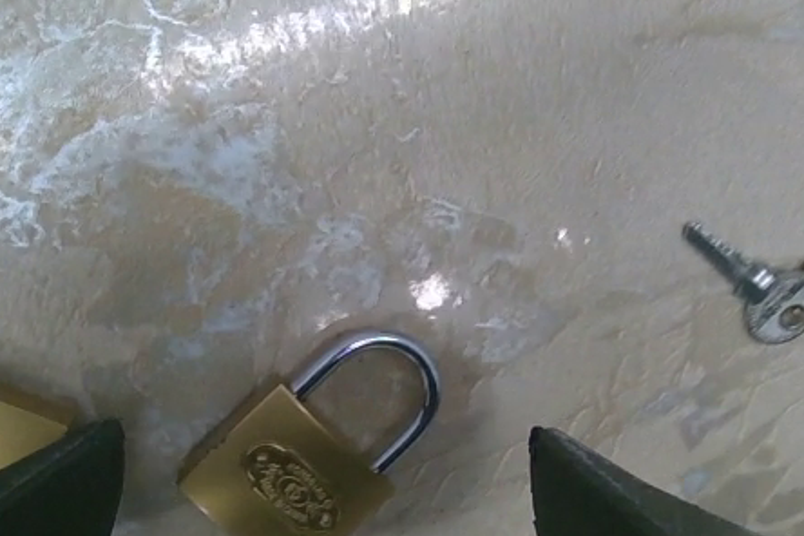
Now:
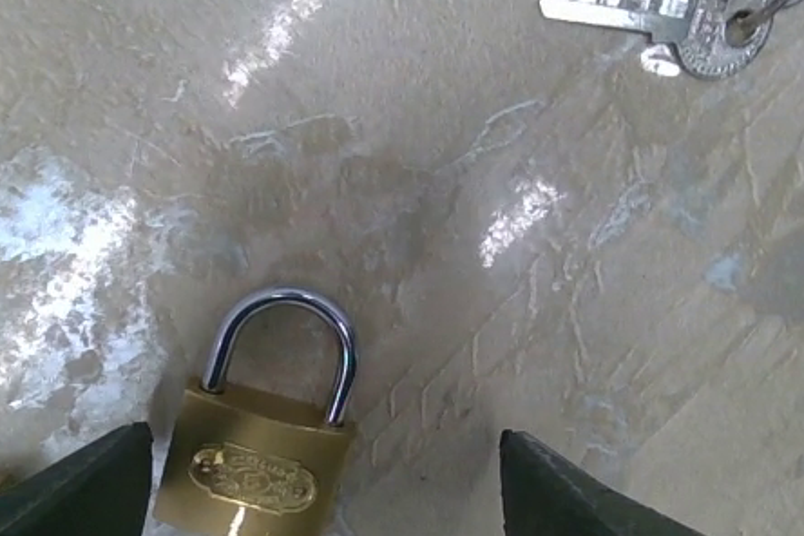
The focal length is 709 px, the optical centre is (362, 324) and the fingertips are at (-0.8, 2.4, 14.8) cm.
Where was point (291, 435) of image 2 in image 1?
[347, 466]
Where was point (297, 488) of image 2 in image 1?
[326, 515]
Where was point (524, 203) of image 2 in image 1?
[599, 362]
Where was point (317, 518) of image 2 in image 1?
out of view
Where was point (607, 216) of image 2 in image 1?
[647, 402]
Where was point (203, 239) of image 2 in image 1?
[354, 262]
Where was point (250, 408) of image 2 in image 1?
[324, 426]
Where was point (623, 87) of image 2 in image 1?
[702, 315]
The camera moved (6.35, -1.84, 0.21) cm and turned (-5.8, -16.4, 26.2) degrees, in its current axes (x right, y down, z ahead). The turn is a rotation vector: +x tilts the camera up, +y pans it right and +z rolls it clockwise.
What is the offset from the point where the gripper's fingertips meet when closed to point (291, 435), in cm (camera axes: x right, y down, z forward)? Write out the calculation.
Same point in image 1: (347, 466)
Lens distortion: small
Corrected for the turn = (347, 466) rotated by (5.8, 16.4, -26.2) degrees = (597, 344)
Shift in x = 597 - 291 = 306 px
Pixels from centre = 597 - 362 = 235 px
Depth = (focal length * move right - pixels from centre * move ahead) / shift = (709 * 6.35 - 235 * 0.21) / 306 = (4502.15 - 49.35) / 306 = 4452.8 / 306 = 14.6 cm
Right of the camera = (x - centre x) * depth / focal length = (291 - 362) * 14.6 / 709 = -1.5 cm
Down from the camera = (y - centre y) * depth / focal length = (435 - 324) * 14.6 / 709 = 2.3 cm
Offset = (right, down, depth) - fingertips = (-1.5, 2.3, 14.6) - (-0.8, 2.4, 14.8) = (-0.7, -0.1, -0.2) cm
Would closing now pinch that exact spot? yes
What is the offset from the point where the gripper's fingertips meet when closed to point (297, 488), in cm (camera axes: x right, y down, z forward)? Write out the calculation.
Same point in image 1: (326, 515)
Lens distortion: small
Corrected for the turn = (326, 515) rotated by (5.8, 16.4, -26.2) degrees = (599, 398)
Shift in x = 599 - 297 = 302 px
Pixels from centre = 599 - 362 = 237 px
Depth = (focal length * move right - pixels from centre * move ahead) / shift = (709 * 6.35 - 237 * 0.21) / 302 = (4502.15 - 49.77) / 302 = 4452.38 / 302 = 14.7 cm
Right of the camera = (x - centre x) * depth / focal length = (297 - 362) * 14.7 / 709 = -1.3 cm
Down from the camera = (y - centre y) * depth / focal length = (488 - 324) * 14.7 / 709 = 3.4 cm
Offset = (right, down, depth) - fingertips = (-1.3, 3.4, 14.7) - (-0.8, 2.4, 14.8) = (-0.5, 1.0, -0.1) cm
Would closing now pinch that exact spot? yes
